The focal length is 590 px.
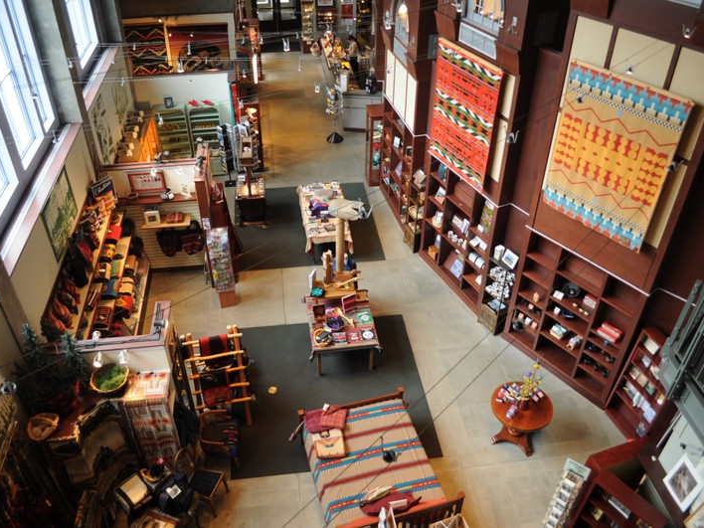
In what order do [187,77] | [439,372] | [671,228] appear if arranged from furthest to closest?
[187,77]
[439,372]
[671,228]

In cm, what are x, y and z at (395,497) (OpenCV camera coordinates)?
(49, 264, 670)

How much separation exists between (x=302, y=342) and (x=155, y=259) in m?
3.34

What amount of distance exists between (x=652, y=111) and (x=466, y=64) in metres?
3.02

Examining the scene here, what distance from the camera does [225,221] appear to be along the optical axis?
10240 millimetres

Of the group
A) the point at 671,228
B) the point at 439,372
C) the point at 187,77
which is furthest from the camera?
the point at 187,77

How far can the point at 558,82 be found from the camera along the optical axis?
7.07m

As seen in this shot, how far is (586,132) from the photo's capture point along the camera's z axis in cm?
687

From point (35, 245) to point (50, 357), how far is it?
1.46 metres

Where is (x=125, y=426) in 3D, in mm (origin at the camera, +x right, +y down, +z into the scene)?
(-2645, 1894, 6865)

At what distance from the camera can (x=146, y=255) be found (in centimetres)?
1063

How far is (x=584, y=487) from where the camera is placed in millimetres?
6369

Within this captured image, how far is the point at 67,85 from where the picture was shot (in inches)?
353

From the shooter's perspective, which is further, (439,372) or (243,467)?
(439,372)

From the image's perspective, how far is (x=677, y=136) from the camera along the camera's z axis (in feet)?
19.6

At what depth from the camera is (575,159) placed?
7.12 meters

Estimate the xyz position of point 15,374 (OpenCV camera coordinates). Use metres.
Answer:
(-3.61, 1.19, 6.28)

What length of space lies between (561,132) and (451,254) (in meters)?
3.82

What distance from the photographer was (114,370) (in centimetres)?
682

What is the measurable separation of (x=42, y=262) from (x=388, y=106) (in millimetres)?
7597

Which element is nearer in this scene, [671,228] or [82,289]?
[671,228]

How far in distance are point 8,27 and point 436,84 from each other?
20.2 ft

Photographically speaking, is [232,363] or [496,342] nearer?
[232,363]
